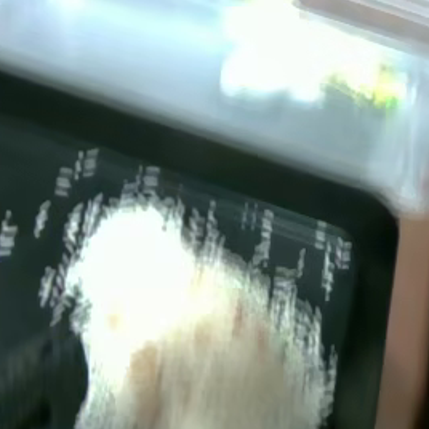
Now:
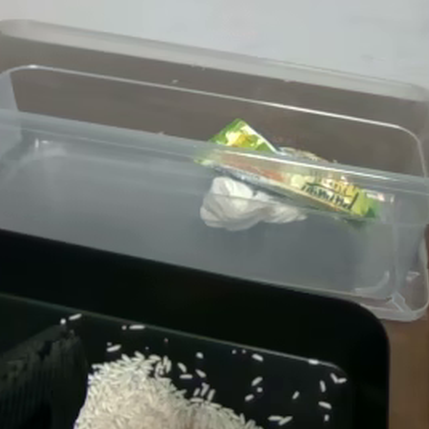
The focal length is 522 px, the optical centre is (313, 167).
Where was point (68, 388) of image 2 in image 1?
on the gripper
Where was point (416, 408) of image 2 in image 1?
[413, 286]
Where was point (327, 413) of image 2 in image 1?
[328, 284]
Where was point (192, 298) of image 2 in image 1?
[207, 155]
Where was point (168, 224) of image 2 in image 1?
[188, 80]
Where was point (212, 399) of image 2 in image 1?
[222, 246]
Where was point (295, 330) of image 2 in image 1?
[305, 199]
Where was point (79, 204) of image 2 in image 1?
[97, 47]
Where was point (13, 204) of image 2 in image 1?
[29, 40]
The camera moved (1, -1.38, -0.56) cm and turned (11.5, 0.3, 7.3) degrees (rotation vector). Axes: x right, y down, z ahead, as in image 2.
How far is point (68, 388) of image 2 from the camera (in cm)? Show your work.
Match in image 1: it moves with the camera, so can't triangulate
Depth ≈ 8.9 cm
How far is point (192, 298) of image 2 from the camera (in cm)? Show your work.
Match in image 1: (207, 155)
Lens distortion: small
Corrected for the turn = (207, 155) rotated by (-11.5, -0.3, -7.3) degrees = (208, 275)
Disparity in y = 275 - 298 = -23 px
Pixels from centre = 275 - 167 = 108 px
Depth = (focal length * move down - pixels from centre * move ahead) / disparity = (522 * (-1.38) - 108 * (-0.56)) / (-23) = (-720.36 - (-60.48)) / (-23) = -659.88 / (-23) = 28.7 cm
